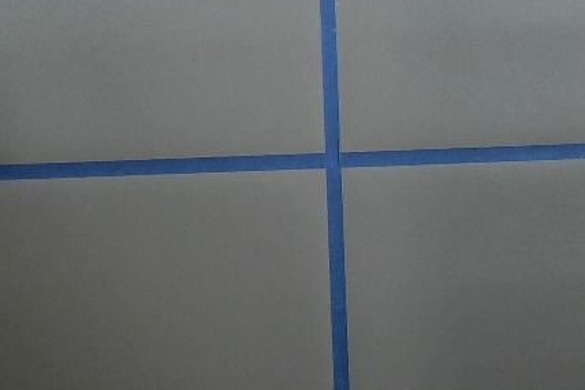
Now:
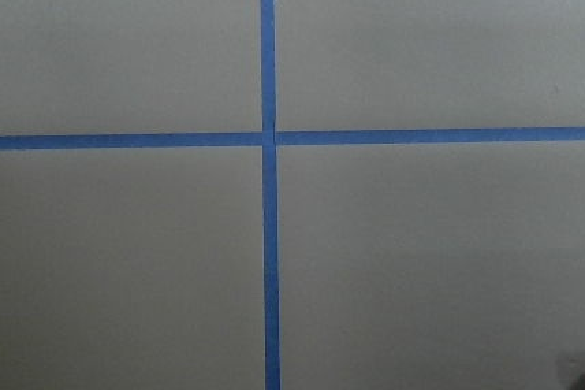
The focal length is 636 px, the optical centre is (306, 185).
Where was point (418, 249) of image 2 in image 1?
[499, 279]
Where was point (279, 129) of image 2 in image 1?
[343, 149]
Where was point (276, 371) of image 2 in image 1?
out of view
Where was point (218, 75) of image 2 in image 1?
[275, 91]
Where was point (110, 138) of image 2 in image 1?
[159, 163]
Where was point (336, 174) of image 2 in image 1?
[408, 198]
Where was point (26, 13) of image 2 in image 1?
[62, 25]
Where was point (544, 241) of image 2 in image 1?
out of view
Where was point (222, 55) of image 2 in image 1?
[279, 68]
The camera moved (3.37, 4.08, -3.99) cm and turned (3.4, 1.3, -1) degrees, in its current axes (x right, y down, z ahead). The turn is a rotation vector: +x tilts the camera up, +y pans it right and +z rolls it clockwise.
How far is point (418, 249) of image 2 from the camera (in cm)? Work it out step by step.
Match in image 1: (499, 279)
Lens distortion: small
Corrected for the turn = (499, 279) rotated by (-3.4, -1.3, 1) degrees = (483, 320)
Parallax in y = 320 - 249 = 71 px
Pixels from centre = 320 - 185 = 135 px
Depth = (focal length × move down - pixels from centre × move ahead) / parallax = (636 × 4.08 - 135 × (-3.99)) / 71 = (2594.88 - (-538.65)) / 71 = 3133.53 / 71 = 44.1 cm
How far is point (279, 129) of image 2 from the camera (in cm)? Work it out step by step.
Match in image 1: (343, 149)
Lens distortion: small
Corrected for the turn = (343, 149) rotated by (-3.4, -1.3, 1) degrees = (329, 187)
Parallax in y = 187 - 129 = 58 px
Pixels from centre = 187 - 185 = 2 px
Depth = (focal length × move down - pixels from centre × move ahead) / parallax = (636 × 4.08 - 2 × (-3.99)) / 58 = (2594.88 - (-7.98)) / 58 = 2602.86 / 58 = 44.9 cm
